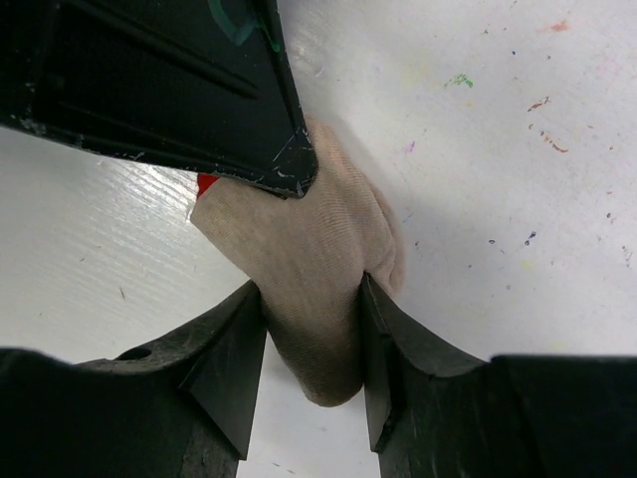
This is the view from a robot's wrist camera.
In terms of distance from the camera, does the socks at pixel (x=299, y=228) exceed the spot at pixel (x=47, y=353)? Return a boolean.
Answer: False
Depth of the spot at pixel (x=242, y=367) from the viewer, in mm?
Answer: Approx. 90 mm
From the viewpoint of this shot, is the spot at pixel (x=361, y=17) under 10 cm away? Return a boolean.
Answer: False
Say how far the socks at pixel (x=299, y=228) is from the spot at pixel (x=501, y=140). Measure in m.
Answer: Approx. 0.09 m
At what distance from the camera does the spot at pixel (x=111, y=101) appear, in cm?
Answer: Approx. 8 cm
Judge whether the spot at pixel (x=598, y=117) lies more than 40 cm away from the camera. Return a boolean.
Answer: False
